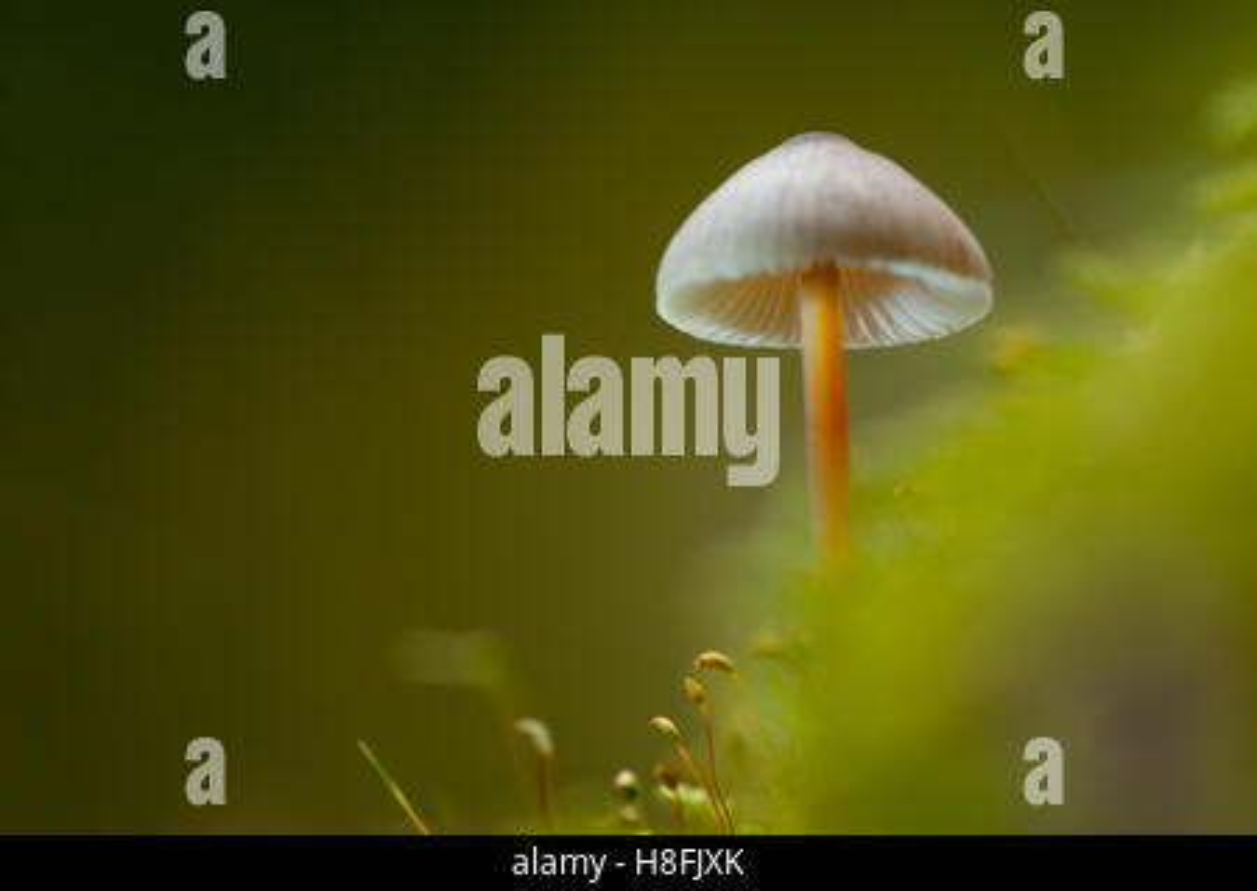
Seen from the camera, the slender stalk at (828, 411) lies at a depth of 2.3 in.
From the viewpoint of this photo, the mushroom at (825, 280) is 2.4 in away.
The surface at (1101, 671) has a depth from the camera of 1.4 in.
